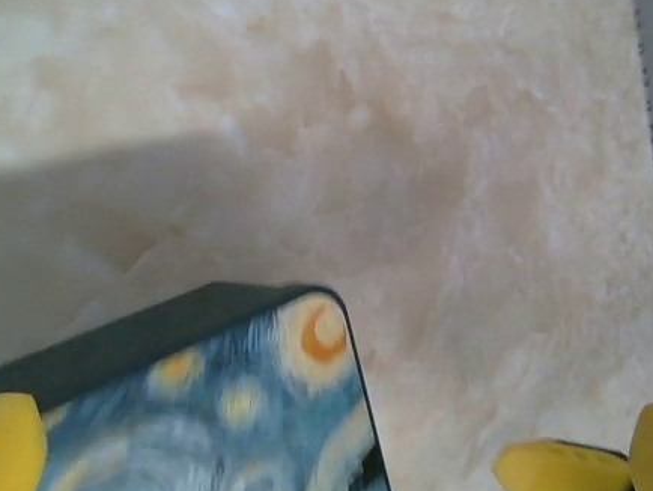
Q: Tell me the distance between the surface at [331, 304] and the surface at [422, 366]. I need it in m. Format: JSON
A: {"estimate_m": 0.157}
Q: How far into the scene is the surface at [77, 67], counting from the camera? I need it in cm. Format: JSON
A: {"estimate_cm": 22.9}
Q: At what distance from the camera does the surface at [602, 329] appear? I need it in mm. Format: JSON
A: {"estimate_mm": 479}
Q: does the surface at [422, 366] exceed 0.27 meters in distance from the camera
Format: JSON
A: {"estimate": true}
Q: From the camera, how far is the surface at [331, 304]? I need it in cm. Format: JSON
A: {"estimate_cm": 21.0}
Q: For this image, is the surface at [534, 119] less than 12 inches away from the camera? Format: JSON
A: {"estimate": false}
